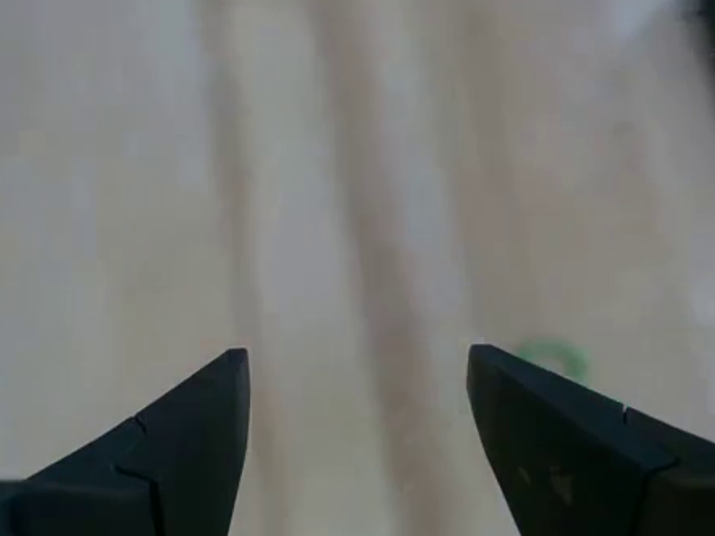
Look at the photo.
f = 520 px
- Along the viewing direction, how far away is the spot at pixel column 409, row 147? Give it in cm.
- It's about 23 cm away.
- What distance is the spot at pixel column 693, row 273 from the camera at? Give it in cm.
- 24 cm.
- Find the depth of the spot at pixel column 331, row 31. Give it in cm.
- Somewhere near 23 cm.
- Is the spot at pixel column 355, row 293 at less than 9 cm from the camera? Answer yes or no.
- no
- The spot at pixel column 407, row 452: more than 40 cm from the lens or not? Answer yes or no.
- no
